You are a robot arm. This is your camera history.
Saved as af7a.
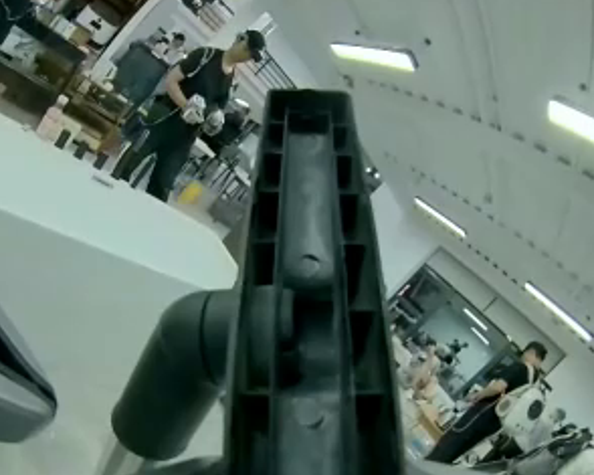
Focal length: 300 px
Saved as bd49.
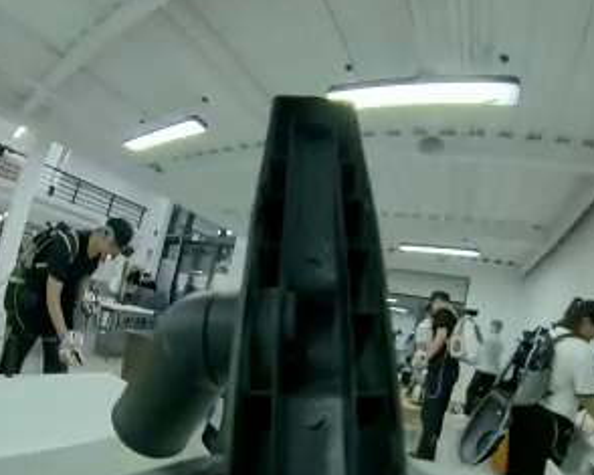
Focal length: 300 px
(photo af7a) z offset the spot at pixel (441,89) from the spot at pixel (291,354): 2.79m
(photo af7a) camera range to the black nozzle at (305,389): 0.09m
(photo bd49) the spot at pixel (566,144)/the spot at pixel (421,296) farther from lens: the spot at pixel (421,296)
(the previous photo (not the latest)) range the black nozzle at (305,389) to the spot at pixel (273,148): 0.10m
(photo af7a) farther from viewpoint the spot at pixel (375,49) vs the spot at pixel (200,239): the spot at pixel (375,49)
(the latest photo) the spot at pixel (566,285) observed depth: 2.71m
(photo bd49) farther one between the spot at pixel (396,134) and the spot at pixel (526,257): the spot at pixel (526,257)
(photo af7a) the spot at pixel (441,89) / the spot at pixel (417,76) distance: 0.31m
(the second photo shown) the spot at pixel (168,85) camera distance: 2.69m
